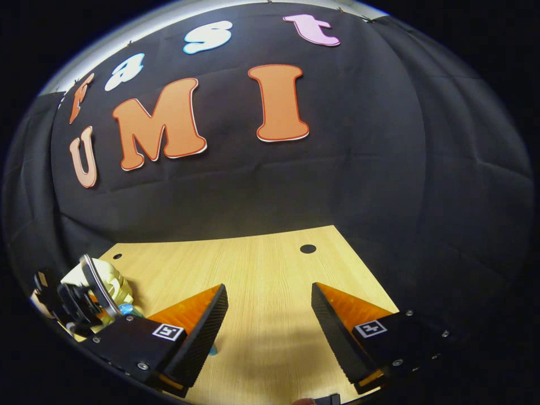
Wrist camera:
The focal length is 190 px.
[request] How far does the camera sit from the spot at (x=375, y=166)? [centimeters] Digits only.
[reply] 56.5
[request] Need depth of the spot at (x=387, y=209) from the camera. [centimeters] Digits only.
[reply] 63.2
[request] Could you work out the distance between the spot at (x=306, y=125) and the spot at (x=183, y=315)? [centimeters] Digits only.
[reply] 57.2
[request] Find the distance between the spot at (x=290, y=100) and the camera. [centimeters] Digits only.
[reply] 46.4
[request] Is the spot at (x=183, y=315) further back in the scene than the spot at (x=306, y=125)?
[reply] No
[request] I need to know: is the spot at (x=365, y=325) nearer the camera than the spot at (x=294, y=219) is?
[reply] Yes
